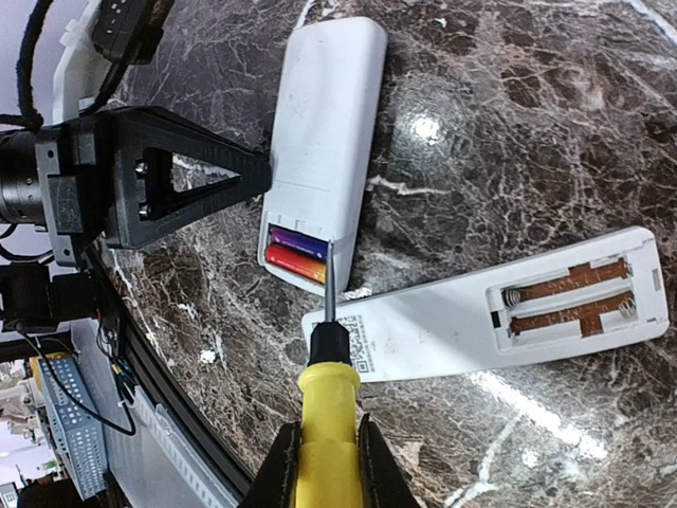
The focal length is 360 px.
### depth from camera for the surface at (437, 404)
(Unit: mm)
about 150 millimetres

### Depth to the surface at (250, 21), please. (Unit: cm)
about 20.9 centimetres

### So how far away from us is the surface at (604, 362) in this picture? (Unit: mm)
about 105 millimetres

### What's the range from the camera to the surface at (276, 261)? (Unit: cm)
about 18.2 centimetres

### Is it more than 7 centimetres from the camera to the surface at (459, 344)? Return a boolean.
true

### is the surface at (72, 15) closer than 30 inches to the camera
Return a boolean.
true

